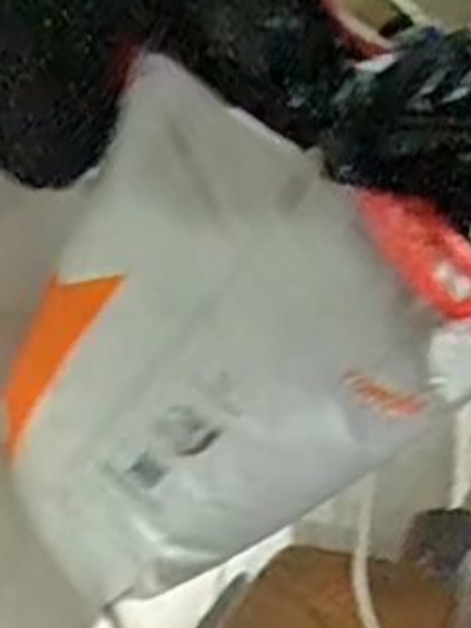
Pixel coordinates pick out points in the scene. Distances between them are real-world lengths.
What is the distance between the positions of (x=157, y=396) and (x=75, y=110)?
152 mm

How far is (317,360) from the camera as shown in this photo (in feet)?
1.852

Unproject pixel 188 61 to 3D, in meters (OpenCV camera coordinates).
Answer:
(-0.022, -0.120, 0.538)

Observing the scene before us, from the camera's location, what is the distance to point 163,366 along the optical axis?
0.582 metres

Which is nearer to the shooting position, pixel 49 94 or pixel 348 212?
pixel 348 212

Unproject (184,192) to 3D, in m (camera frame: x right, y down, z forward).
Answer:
(-0.025, -0.060, 0.561)

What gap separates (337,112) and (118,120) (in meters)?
0.112

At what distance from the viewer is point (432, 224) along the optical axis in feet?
1.603

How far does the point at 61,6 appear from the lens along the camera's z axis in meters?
0.552

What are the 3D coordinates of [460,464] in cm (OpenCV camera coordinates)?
(21.2, 14.2, 101.5)

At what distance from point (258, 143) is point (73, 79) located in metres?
0.105

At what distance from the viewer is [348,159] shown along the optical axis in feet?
1.719

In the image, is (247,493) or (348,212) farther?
(247,493)

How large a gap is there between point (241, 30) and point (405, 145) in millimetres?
93

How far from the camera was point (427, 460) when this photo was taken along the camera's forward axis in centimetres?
99.8

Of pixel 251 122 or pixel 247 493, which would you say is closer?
pixel 251 122

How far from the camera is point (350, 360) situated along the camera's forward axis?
0.558 meters

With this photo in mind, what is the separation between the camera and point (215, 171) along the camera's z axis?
0.546m

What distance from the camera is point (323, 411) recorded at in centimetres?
56.9

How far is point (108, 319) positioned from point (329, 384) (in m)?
0.122

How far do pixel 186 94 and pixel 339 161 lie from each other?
83mm
